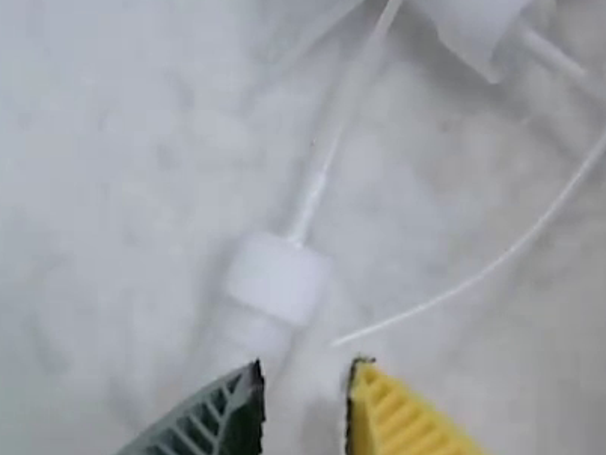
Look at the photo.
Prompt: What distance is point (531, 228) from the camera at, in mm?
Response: Around 158mm.

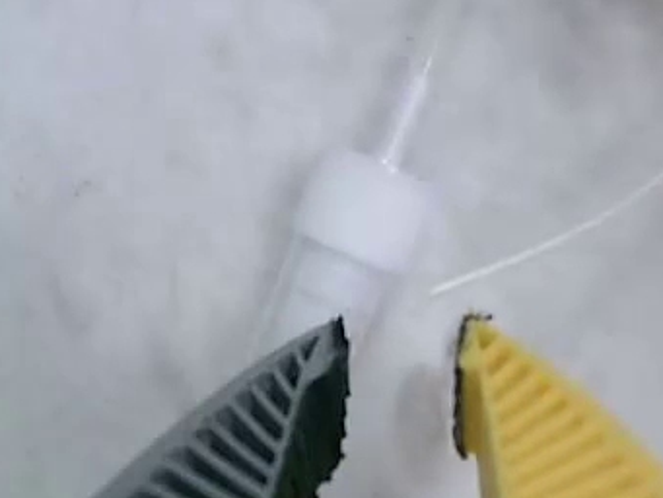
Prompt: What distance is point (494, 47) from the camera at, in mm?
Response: Around 163mm.

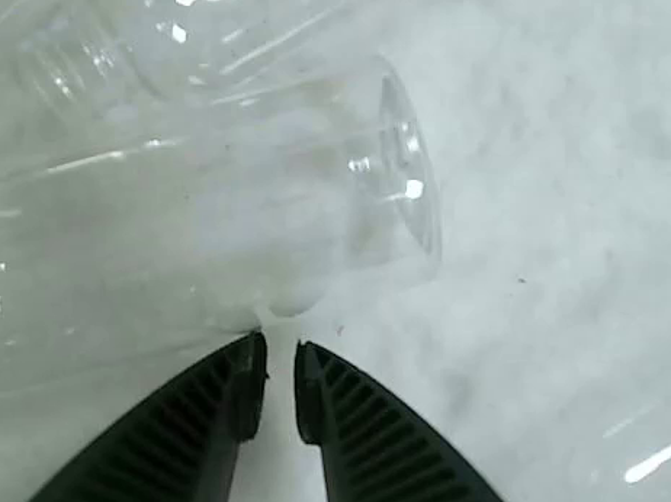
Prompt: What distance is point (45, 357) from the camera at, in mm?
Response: Around 144mm.

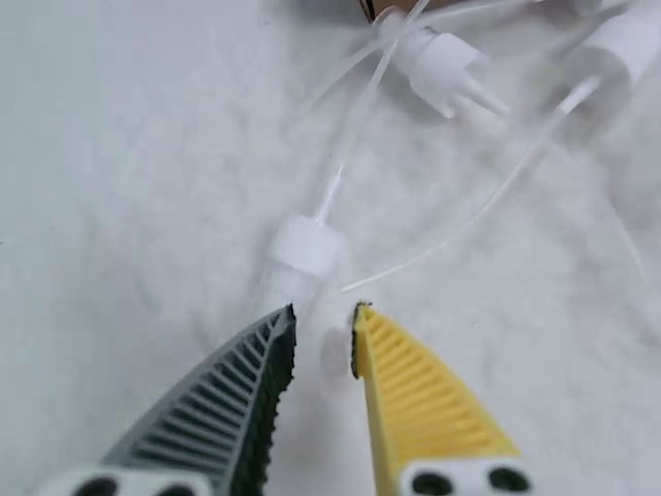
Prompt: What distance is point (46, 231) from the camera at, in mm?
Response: Around 185mm.

